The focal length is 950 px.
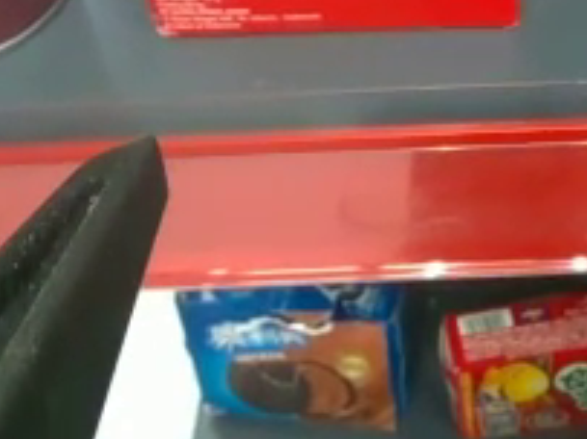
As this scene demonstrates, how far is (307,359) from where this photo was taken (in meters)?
0.575

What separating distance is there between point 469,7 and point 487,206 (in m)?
0.050

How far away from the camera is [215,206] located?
0.794 feet

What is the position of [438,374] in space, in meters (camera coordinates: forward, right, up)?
(0.607, 0.095, -0.100)

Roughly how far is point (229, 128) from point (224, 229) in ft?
0.084

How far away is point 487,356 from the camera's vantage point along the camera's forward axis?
52.7 cm

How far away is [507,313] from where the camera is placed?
1.740 feet

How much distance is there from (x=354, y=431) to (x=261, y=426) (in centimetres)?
6.0

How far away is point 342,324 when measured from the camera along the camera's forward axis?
1.796 ft

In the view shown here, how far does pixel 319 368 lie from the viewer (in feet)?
1.890

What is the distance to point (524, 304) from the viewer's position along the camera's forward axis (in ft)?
1.740

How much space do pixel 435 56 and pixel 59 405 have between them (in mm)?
157

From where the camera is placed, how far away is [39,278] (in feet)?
0.342

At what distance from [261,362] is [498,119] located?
0.382 meters

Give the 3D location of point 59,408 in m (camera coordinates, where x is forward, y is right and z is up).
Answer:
(0.099, -0.023, -0.019)

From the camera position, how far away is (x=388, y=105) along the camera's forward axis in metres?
0.228

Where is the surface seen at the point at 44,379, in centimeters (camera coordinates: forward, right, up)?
(9.6, -2.3, -1.5)

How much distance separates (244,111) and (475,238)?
6.5 cm
